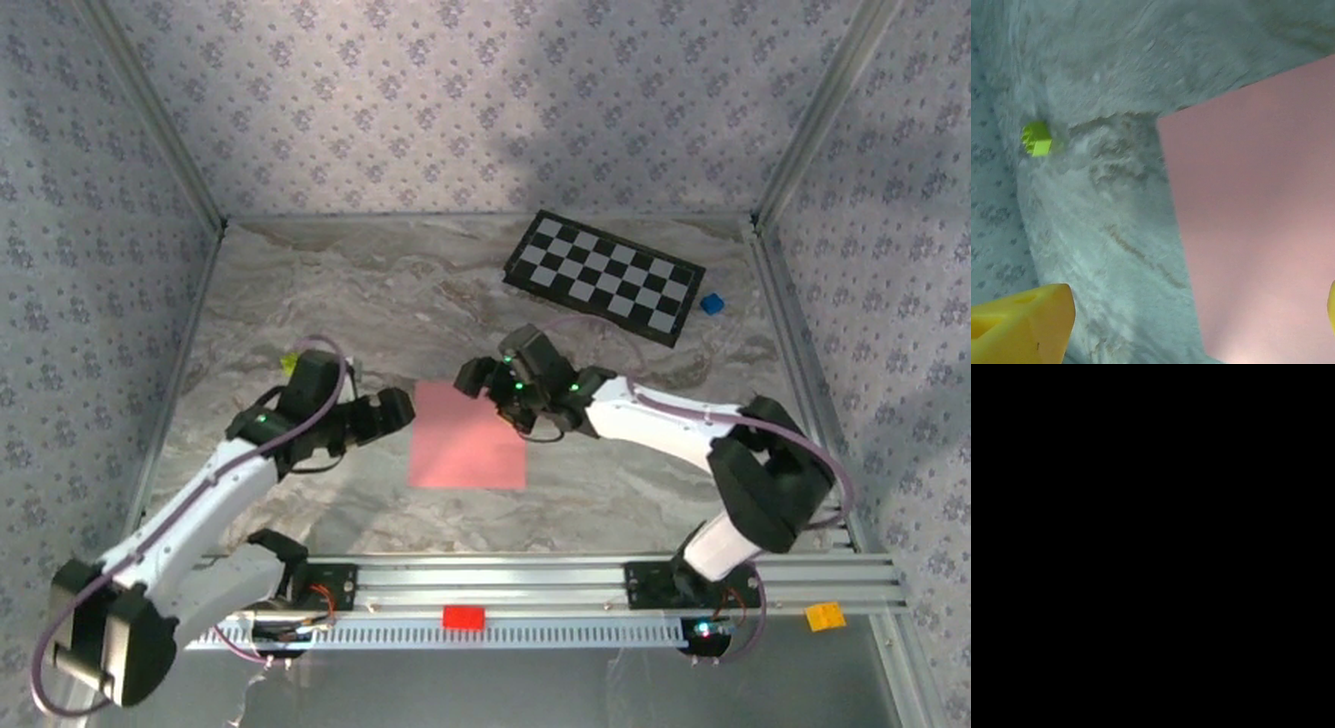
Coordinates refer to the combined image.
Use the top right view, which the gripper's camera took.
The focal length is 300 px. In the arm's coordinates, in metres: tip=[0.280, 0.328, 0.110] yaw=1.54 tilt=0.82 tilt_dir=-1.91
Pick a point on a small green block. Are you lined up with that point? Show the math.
Small green block: pixel (1037, 139)
Going straight down, the gripper lands at: (1325, 222)
Gap right in the image ≈ -0.346 m
Gap up in the image ≈ 0.033 m
Image right, in the arm's axes = (cos(yaw), sin(yaw)) = (cos(1.54), sin(1.54)) = (0.031, 1.000)
Image up, in the arm's axes = (-sin(yaw), cos(yaw)) = (-1.000, 0.031)
Move = gap right * image right + gap up * image up = -0.346 * (0.031, 1.000) + 0.033 * (-1.000, 0.031) = (-0.044, -0.345) m
Goal = tip + move = (0.280, 0.328) + (-0.044, -0.345) = (0.236, -0.017) m
Length of the move = sqrt((-0.044)^2 + (-0.345)^2) = 0.348 m
Lined up (within 0.02 m)? 0.348 >= 0.02, so no
